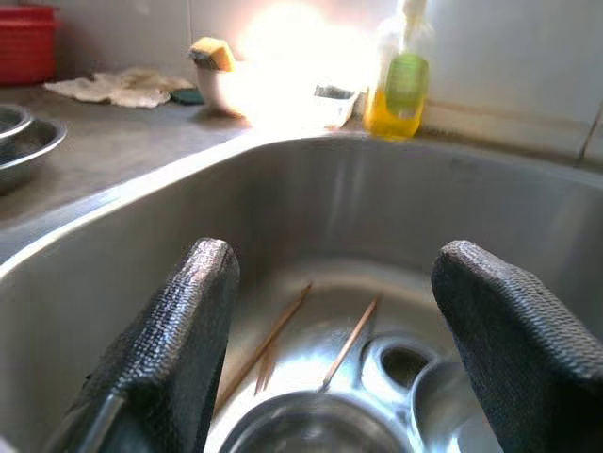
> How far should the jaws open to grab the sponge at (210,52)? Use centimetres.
3.7 centimetres
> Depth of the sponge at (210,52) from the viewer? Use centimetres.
46.0 centimetres
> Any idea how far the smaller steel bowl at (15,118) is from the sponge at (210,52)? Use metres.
0.235 metres
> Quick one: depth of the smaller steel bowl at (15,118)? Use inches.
11.5 inches
